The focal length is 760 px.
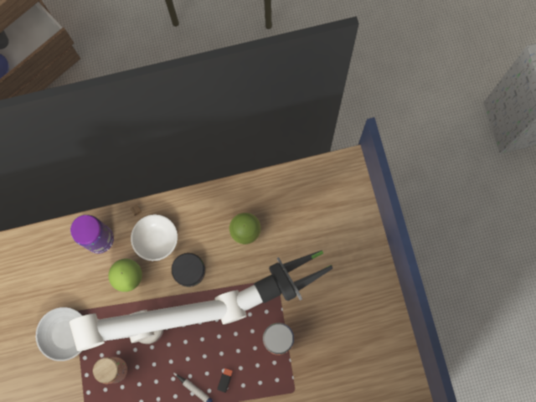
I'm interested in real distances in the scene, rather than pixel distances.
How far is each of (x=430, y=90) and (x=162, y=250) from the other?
1520mm

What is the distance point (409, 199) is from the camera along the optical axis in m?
2.93

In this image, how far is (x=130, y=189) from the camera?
2638 millimetres

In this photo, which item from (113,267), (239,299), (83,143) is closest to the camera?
(239,299)

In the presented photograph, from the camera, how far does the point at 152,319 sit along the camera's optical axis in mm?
1615

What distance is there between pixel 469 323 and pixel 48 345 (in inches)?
62.97

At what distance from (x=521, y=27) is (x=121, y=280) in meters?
2.04

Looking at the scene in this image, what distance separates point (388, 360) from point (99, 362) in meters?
0.70

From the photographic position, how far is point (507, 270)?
2862 millimetres

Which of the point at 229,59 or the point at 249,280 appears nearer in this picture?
the point at 229,59

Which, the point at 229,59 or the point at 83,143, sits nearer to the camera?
the point at 229,59

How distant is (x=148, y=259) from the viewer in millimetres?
1917

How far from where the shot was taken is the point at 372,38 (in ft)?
10.07

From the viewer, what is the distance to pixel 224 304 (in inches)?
66.93

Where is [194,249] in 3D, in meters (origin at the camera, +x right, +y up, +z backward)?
(-0.189, -0.124, -1.955)

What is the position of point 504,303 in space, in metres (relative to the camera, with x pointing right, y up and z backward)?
(0.885, -0.384, -2.836)

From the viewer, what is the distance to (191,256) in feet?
6.29
